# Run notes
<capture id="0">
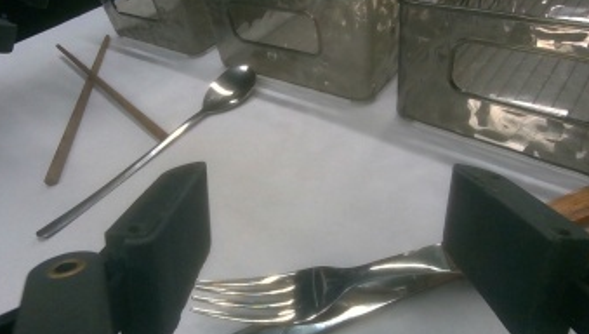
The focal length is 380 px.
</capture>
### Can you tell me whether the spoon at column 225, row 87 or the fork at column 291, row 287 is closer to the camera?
the fork

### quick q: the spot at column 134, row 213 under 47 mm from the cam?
no

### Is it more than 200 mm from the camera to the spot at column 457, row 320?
no

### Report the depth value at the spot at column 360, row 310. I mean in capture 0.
approximately 159 mm

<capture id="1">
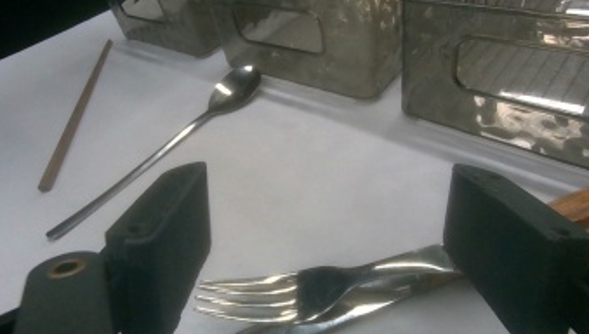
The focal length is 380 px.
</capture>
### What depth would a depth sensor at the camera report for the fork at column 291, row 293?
approximately 168 mm

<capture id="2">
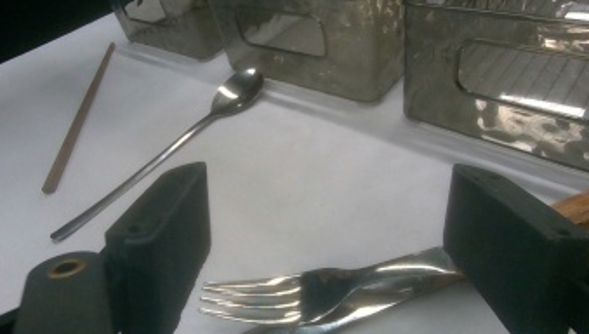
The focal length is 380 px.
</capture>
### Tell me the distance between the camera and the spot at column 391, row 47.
approximately 250 mm

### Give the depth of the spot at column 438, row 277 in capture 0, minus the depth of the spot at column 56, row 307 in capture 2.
103 mm

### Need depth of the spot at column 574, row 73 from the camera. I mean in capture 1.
approximately 240 mm

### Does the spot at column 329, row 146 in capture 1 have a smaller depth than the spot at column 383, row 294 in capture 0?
no

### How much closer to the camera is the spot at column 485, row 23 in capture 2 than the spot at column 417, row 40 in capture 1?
28 mm

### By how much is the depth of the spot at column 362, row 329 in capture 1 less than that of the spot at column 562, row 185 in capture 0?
35 mm

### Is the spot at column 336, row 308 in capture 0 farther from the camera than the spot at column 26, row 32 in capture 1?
no

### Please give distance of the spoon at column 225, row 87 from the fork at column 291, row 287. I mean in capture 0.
approximately 173 mm

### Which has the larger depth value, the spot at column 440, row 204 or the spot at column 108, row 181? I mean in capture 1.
the spot at column 108, row 181

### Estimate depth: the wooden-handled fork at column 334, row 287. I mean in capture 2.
approximately 163 mm

